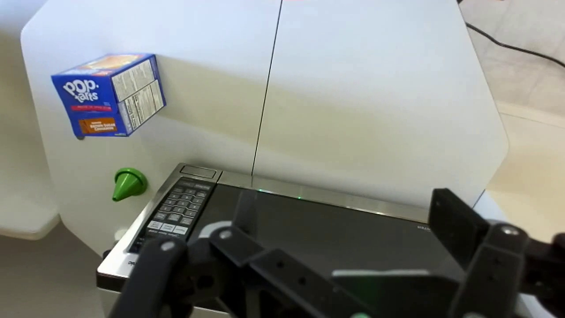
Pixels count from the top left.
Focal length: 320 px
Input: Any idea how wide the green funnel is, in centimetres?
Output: Around 6.6 centimeters
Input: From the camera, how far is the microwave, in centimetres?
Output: Around 57.4 centimeters
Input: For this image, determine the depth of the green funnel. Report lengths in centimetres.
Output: Around 71.6 centimeters
